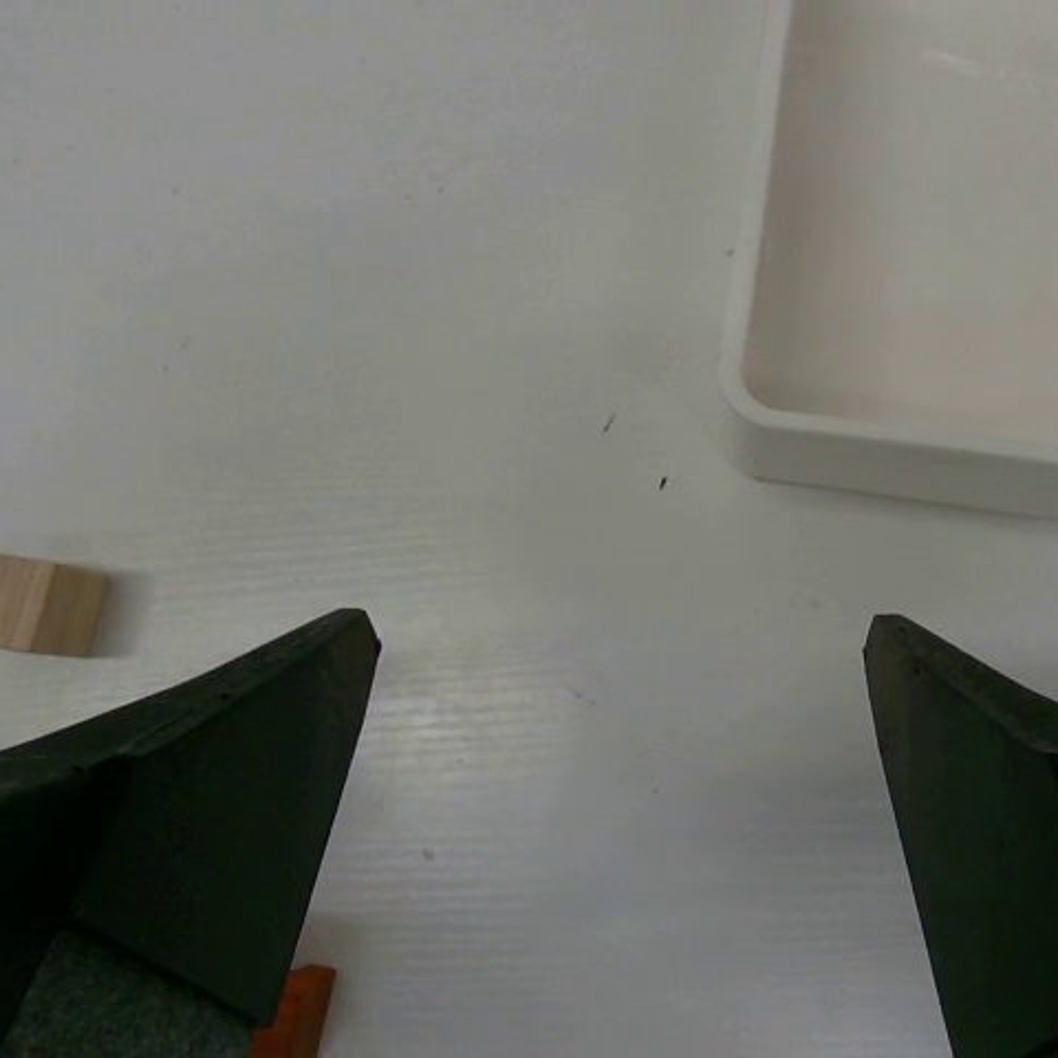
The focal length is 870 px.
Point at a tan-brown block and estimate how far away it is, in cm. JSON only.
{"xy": [20, 605], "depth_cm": 27.4}
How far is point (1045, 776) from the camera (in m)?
0.081
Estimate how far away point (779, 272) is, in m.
0.330
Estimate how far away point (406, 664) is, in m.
0.298
